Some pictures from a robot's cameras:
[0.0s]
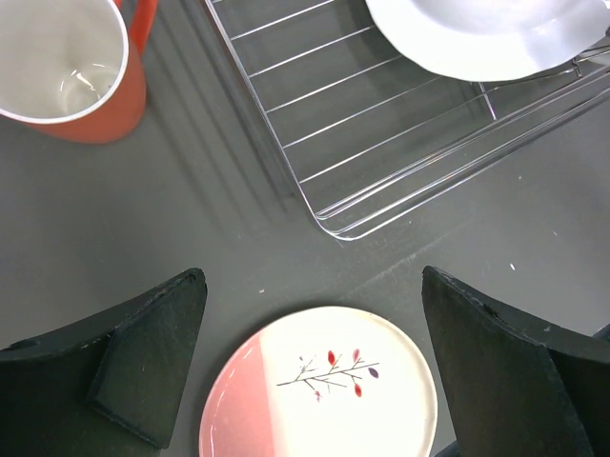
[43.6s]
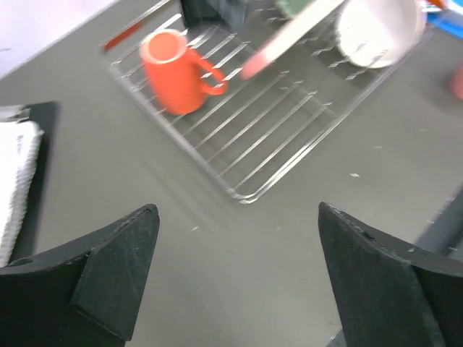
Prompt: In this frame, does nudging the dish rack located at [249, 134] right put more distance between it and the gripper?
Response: yes

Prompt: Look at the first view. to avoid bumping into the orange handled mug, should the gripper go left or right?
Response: right

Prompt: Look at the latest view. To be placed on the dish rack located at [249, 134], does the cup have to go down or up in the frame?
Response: down

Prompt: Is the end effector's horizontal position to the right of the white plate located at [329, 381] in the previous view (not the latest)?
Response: no

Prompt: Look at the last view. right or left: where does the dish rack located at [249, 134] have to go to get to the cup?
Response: left

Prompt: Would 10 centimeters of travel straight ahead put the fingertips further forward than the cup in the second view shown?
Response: no

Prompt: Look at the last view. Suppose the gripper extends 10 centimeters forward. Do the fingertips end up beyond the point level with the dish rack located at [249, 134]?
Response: no

